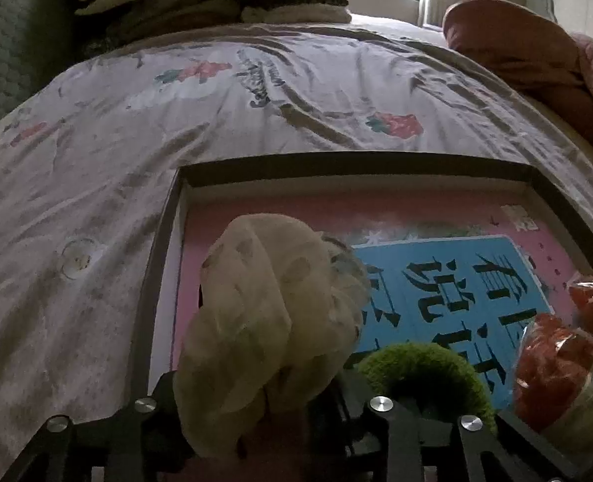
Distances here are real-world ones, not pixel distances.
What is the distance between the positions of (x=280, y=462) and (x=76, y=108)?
0.485 meters

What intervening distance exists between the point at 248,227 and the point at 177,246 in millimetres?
95

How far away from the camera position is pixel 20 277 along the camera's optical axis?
14.4 cm

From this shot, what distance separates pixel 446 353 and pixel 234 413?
0.284 feet

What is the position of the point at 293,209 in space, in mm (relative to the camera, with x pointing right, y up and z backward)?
(-2, 20, -194)

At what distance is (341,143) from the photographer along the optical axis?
10.32 inches

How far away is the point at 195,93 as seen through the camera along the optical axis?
1.071 feet

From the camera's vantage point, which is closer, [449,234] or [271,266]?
[271,266]

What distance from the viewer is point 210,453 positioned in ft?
0.212

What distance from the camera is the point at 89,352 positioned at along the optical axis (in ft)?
0.400

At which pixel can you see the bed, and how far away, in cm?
(221, 126), 27.2 cm

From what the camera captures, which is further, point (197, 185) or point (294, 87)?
point (294, 87)

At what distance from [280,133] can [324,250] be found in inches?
8.31

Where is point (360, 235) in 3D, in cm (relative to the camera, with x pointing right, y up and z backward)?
(3.9, 0.4, -18.2)

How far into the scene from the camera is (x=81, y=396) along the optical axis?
106 mm

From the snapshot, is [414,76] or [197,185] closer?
[197,185]

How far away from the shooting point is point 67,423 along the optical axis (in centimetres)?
5.4

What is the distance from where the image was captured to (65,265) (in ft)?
0.506
